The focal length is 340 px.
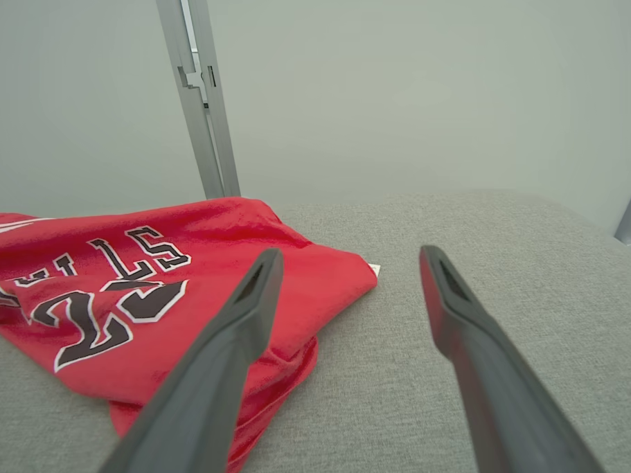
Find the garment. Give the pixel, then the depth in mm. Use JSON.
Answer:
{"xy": [104, 280], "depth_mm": 264}

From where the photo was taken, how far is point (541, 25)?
22.49 inches

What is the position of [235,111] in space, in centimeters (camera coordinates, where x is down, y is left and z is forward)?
(-23.8, 15.2, 65.7)

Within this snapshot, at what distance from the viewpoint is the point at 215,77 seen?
2.053 feet

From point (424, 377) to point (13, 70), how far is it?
32.37 inches

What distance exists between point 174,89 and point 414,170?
495 millimetres

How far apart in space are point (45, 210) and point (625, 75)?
1.231m

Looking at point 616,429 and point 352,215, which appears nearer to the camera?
point 616,429

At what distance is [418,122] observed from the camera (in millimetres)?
665

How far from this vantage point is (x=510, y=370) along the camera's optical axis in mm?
64

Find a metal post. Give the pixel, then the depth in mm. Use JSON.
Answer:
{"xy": [193, 93], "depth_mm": 640}

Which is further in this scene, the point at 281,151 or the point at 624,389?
the point at 281,151

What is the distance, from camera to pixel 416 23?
0.576 m

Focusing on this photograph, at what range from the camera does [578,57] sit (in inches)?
23.55

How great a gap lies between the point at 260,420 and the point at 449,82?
2.155 ft

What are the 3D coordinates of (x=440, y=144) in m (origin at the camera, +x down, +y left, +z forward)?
(-0.191, -0.260, 0.690)

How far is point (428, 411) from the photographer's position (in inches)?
7.59

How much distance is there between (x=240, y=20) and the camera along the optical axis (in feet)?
1.891

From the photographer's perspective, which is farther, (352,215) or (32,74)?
(32,74)
